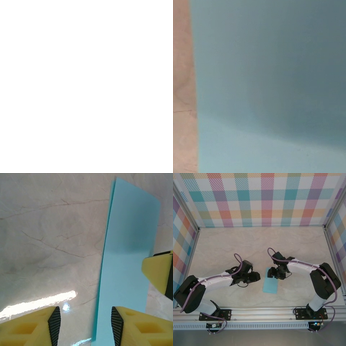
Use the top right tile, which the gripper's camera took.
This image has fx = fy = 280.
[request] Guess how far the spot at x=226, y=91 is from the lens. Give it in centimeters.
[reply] 11.6 centimeters
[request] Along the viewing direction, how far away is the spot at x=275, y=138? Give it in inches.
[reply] 4.5 inches
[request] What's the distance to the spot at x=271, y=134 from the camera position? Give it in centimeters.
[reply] 11.3 centimeters
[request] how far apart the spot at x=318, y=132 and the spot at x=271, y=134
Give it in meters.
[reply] 0.020 meters
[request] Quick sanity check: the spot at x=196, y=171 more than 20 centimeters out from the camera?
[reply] no
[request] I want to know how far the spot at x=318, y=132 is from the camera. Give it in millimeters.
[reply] 103 millimeters
